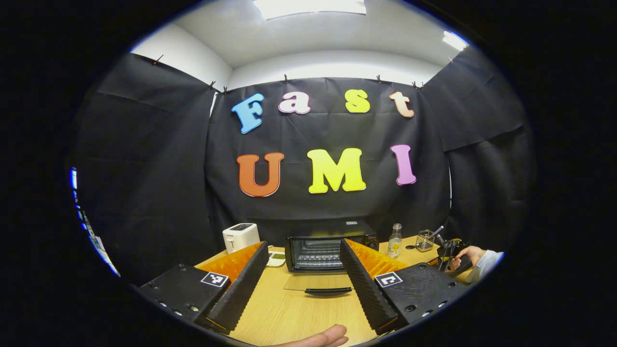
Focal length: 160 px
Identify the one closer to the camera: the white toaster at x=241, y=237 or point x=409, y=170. the white toaster at x=241, y=237
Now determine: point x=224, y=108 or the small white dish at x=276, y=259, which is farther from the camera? Looks like point x=224, y=108.
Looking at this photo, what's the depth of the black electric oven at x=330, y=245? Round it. Somewhere near 64 centimeters.
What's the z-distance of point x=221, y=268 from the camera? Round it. Maybe 8 centimeters.
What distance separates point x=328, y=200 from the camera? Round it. Maybe 83 centimeters.
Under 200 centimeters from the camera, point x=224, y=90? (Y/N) Y
